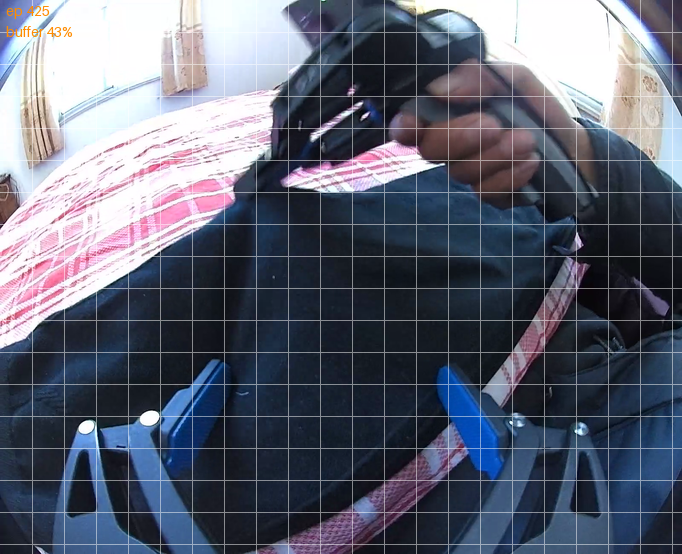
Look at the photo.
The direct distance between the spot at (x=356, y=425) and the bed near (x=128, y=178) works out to 39.3 cm.
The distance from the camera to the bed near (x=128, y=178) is 25.4 cm.
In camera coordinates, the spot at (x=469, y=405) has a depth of 7.6 cm.
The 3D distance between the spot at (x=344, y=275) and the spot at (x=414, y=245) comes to 5.5 cm.
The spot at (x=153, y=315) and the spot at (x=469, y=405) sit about 14.2 cm from each other.
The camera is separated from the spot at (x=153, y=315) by 10.6 cm.
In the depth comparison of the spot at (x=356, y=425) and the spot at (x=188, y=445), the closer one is the spot at (x=188, y=445).
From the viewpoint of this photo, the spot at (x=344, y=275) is 13.6 cm away.
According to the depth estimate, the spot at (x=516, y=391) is 11.8 cm from the camera.
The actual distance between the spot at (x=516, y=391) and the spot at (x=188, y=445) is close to 16.5 cm.
